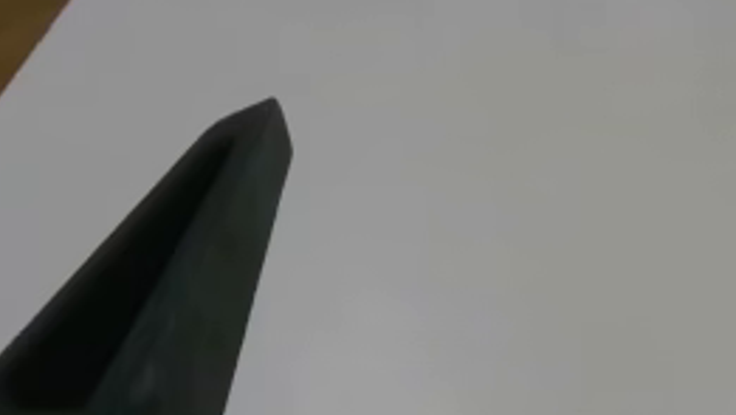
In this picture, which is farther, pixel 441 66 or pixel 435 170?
pixel 441 66

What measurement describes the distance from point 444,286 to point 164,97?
165mm

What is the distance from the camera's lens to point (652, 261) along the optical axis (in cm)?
27.9

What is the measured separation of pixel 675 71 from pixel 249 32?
190 mm

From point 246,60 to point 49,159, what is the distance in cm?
8.5

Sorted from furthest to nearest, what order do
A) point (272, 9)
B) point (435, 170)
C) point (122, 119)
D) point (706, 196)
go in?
point (272, 9) > point (122, 119) > point (435, 170) > point (706, 196)

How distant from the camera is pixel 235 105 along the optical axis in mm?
376

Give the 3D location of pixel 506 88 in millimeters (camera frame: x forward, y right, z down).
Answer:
(355, 55, -47)

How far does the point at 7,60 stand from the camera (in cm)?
188.2

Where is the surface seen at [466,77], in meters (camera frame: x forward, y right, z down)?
(0.367, 0.040, -0.052)

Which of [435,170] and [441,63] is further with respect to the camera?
[441,63]

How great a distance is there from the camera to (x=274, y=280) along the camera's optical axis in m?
0.309

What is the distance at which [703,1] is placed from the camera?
37.1 centimetres

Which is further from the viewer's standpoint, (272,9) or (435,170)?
(272,9)

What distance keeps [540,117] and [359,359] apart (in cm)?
12.0

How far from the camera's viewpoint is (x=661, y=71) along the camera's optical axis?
1.130ft

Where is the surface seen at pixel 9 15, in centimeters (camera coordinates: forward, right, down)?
(201.1, -70.4, -39.1)

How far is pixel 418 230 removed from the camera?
312 mm

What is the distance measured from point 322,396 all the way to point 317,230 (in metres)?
0.069

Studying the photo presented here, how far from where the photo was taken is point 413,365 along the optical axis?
273mm

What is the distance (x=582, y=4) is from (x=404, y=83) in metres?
0.088

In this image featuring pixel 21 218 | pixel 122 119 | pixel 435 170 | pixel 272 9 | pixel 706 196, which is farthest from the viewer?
pixel 272 9

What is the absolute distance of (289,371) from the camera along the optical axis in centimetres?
28.3
